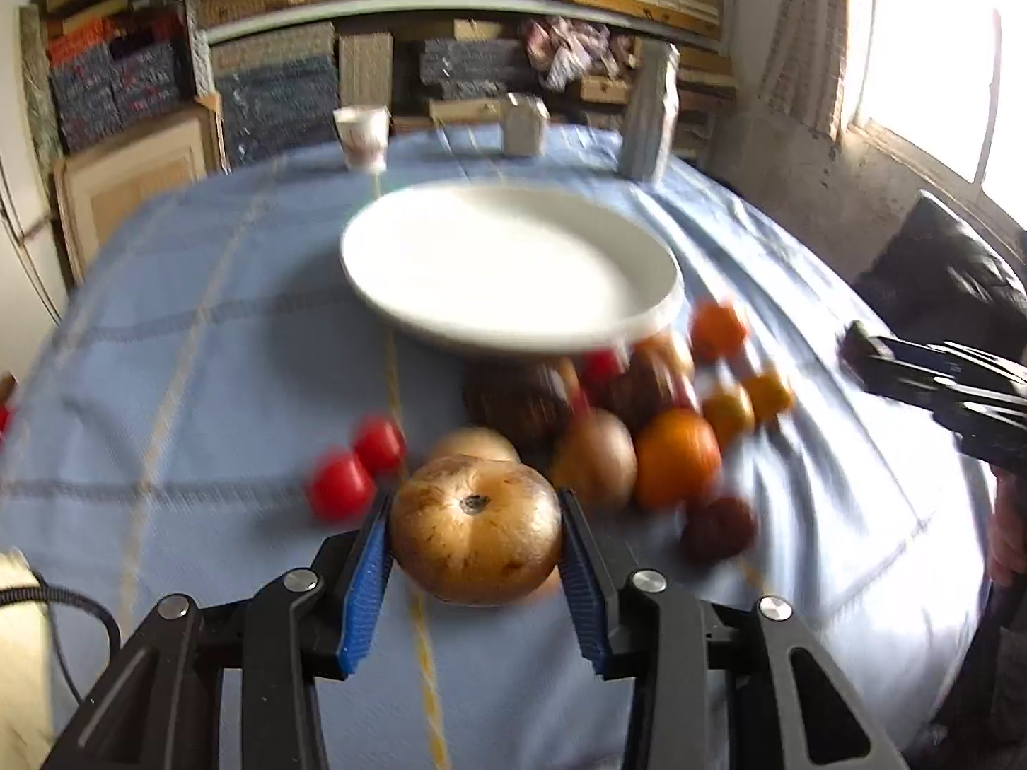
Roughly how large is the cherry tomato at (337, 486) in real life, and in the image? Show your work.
Actual span ≈ 2.9 cm
Opposite edges: (324, 459), (352, 517)
Apparent span = √((352 - 324)² + (517 - 459)²) = 64 px
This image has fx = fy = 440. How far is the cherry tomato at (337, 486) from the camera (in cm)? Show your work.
Distance = focal length · actual span / apparent span = 440 · 2.9 / 64 = 19.9 cm
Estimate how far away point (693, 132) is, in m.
1.36
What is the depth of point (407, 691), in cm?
14.0
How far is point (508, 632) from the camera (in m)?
0.16
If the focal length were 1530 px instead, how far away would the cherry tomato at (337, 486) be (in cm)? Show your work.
Distance = focal length · actual span / apparent span = 1530 · 2.9 / 64 = 69.3 cm
